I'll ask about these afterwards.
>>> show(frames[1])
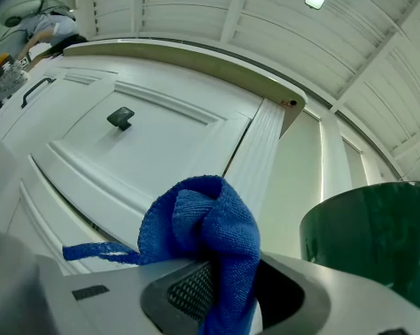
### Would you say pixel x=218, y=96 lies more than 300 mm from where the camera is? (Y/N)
N

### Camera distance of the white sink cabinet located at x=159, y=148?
About 164 mm

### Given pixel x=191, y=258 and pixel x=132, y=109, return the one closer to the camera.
Pixel x=191, y=258

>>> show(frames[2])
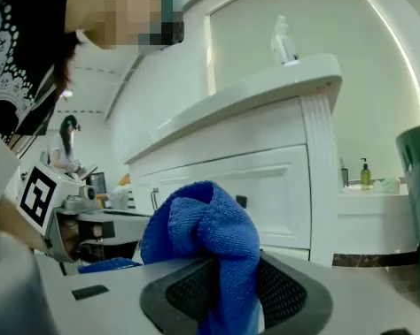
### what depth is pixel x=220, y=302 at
About 68 mm

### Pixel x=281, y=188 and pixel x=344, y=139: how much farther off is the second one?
About 305 mm

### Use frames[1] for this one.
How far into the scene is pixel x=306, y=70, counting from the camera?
About 1480 mm

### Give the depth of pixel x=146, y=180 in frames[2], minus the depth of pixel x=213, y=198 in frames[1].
572 mm

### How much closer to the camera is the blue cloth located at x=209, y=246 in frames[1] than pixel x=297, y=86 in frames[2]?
110 mm

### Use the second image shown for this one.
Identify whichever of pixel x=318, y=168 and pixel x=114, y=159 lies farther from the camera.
Pixel x=114, y=159

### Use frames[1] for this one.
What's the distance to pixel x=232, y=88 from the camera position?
About 254 mm

